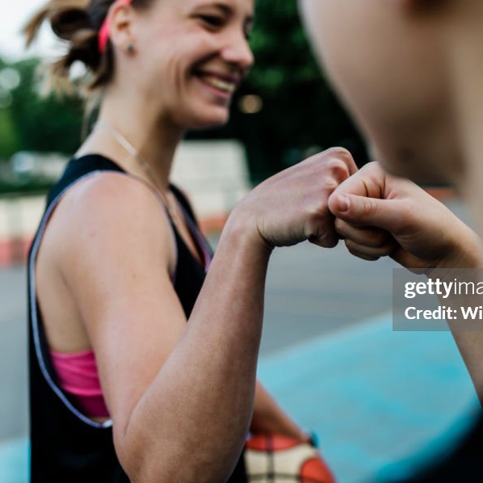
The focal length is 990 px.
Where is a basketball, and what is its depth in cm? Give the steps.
Position in the image: (283, 460)
Opposite edges: (245, 451), (334, 476)
Apparent size = sqrt((334 - 245)**2 + (476 - 451)**2) = 92 px
True size ~ 12.3 cm
Depth = focal length * true size / apparent size = 990 * 12.3 / 92 = 132.4 cm
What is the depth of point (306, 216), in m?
0.944
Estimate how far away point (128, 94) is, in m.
1.323
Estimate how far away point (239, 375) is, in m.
0.988
